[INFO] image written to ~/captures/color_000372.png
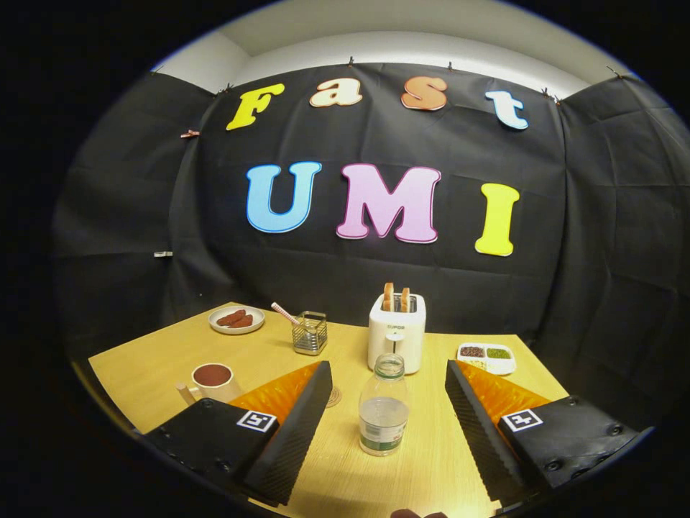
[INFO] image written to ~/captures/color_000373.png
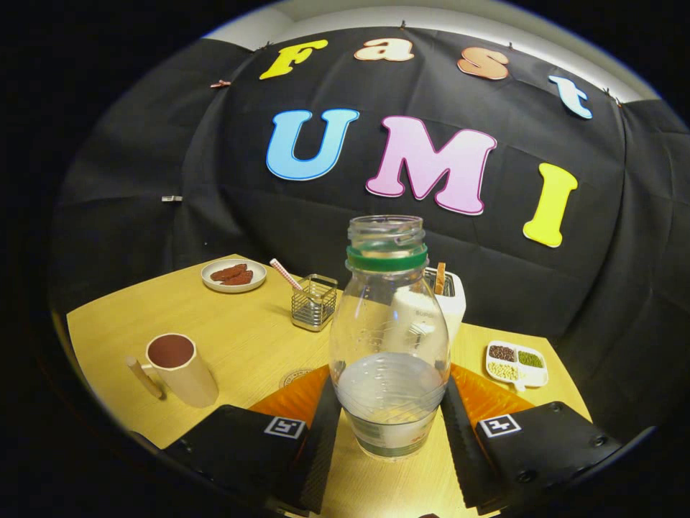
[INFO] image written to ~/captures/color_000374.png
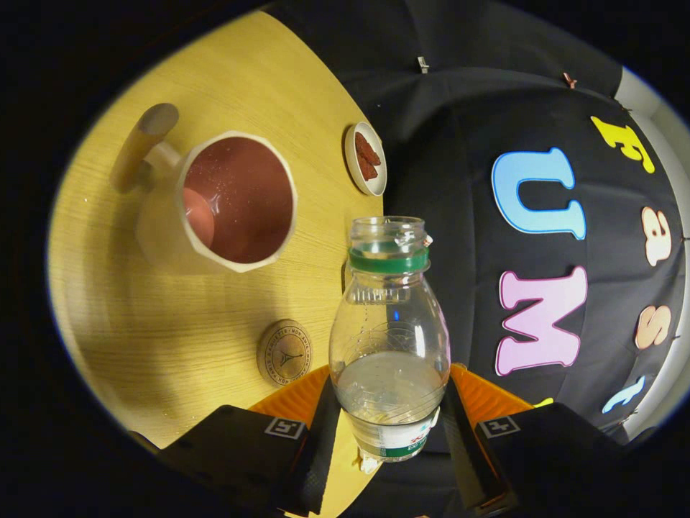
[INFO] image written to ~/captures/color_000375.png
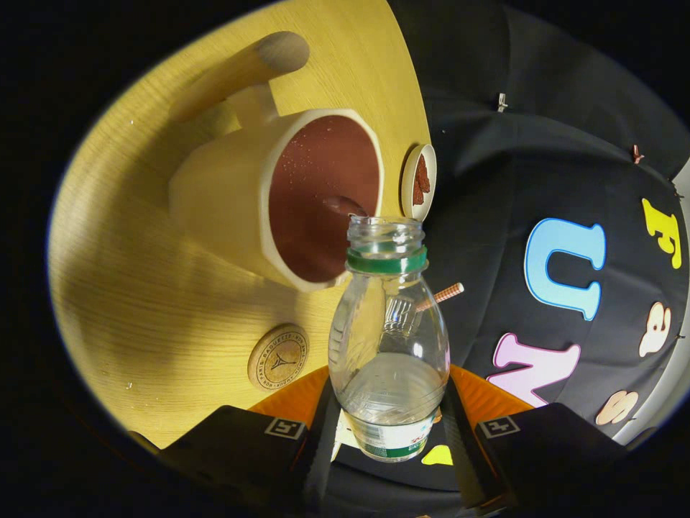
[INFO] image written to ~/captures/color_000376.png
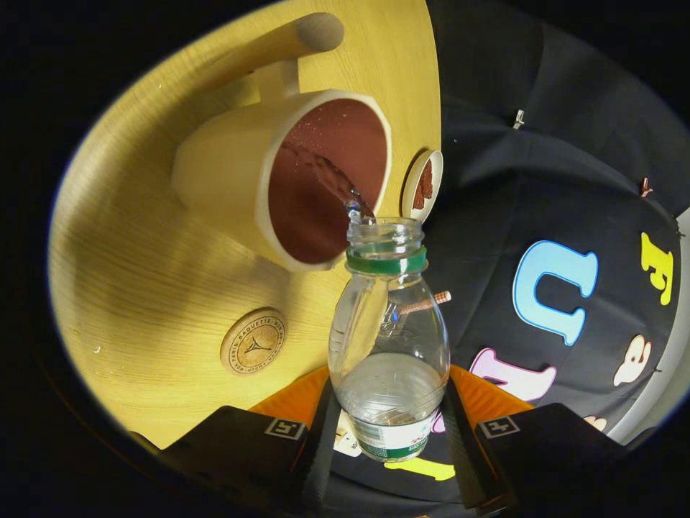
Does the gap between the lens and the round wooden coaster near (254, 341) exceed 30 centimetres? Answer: No
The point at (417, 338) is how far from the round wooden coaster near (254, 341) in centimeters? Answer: ~18.3 centimetres
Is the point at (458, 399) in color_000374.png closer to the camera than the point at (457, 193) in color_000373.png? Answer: Yes
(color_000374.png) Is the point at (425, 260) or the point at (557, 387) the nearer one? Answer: The point at (425, 260)
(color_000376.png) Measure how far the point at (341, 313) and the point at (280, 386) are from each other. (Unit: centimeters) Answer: ~25.7 centimetres
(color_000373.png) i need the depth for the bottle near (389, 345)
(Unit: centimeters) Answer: ~8.7 centimetres
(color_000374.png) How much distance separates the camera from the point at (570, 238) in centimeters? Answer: ~42.6 centimetres
